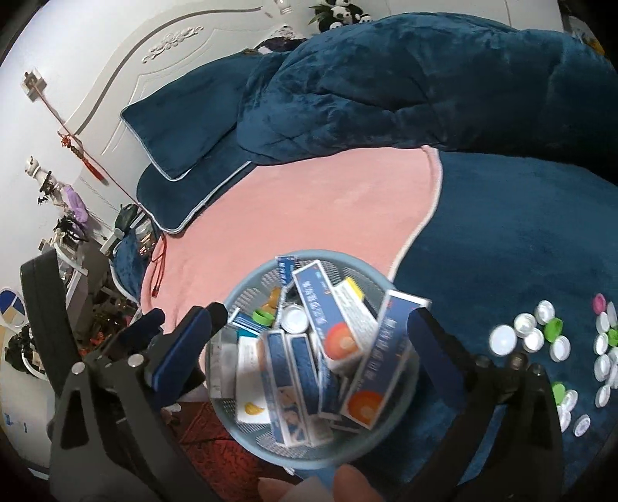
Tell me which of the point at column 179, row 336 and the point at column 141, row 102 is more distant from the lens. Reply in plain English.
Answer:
That would be the point at column 141, row 102.
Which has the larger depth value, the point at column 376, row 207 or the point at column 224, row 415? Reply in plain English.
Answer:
Looks like the point at column 376, row 207.
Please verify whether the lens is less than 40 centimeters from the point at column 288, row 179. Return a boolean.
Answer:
False
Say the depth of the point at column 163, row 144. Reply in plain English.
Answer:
The point at column 163, row 144 sits about 60.7 centimeters away.
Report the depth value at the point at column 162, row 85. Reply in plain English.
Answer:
Its depth is about 61.7 centimeters.
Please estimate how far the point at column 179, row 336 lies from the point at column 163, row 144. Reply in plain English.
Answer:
The distance is about 74.4 centimeters.
